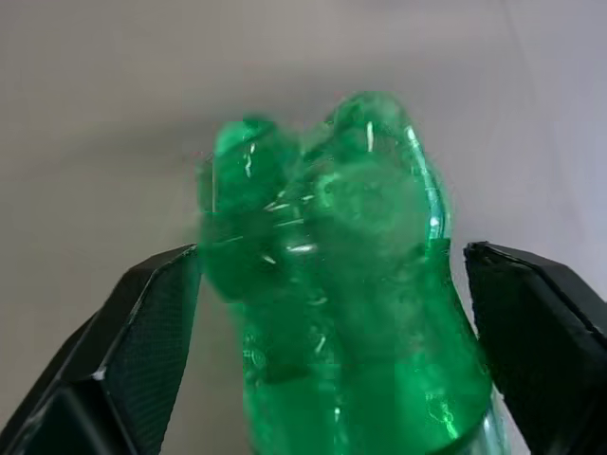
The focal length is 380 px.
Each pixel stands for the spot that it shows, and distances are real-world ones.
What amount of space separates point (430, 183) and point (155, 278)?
70mm

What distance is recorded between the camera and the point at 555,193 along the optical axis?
159mm

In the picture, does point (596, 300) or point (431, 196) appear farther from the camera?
point (431, 196)

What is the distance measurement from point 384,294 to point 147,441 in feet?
0.179

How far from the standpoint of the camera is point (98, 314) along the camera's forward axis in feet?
0.214

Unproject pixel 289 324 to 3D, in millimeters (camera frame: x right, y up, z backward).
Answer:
(-2, -22, -84)

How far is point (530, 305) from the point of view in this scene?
7.1 cm

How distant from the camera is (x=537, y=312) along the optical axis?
69mm

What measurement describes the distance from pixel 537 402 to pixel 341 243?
0.159ft

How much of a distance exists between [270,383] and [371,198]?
1.92 inches

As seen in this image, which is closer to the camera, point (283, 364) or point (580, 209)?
point (283, 364)

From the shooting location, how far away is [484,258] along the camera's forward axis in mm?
90

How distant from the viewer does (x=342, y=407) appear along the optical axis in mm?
84

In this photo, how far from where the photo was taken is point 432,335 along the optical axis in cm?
8.4

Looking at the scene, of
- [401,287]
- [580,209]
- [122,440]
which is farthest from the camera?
[580,209]

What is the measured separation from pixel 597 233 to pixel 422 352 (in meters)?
0.134

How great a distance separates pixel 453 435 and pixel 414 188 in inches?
2.23

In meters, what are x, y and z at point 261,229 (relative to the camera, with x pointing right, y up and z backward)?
(-0.008, -0.001, -0.088)

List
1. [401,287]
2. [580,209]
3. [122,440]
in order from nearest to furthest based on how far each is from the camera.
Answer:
[122,440]
[401,287]
[580,209]

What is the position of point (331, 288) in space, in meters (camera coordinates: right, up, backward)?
(0.008, -0.014, -0.084)

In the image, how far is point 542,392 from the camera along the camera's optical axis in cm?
6.9

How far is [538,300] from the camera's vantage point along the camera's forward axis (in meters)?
0.069
